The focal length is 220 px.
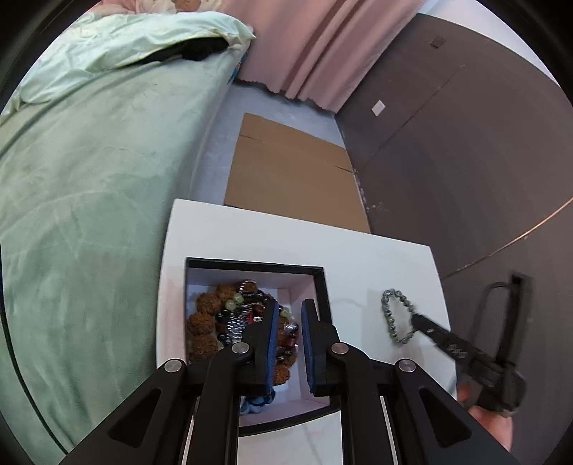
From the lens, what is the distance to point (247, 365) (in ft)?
0.239

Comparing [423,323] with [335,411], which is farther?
[423,323]

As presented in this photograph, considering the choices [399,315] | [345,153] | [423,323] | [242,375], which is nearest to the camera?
[242,375]

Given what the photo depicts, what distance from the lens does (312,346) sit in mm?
81

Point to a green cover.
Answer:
(90, 161)

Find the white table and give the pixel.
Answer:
(358, 250)

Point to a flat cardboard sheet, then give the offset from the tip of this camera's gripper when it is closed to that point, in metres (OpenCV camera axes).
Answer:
[294,168], offset (0.029, -0.416, 0.868)

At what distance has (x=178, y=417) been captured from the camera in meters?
0.049

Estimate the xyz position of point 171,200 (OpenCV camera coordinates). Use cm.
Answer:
(-13.1, -5.4, 21.9)

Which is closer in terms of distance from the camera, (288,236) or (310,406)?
(310,406)

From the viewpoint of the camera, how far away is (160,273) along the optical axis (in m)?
0.183

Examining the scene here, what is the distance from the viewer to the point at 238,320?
15.8 centimetres

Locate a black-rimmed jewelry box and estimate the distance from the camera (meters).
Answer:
[321,286], 0.170 meters

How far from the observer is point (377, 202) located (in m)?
1.012

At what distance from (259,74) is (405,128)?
98.3cm

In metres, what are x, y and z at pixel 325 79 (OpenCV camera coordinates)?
(0.251, -1.139, 1.148)

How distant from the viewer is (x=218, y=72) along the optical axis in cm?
38.7

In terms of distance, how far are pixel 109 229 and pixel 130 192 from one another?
4.8cm

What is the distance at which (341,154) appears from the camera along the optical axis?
4.116 feet

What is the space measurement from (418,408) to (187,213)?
0.746 feet

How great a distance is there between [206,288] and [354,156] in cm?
130.9
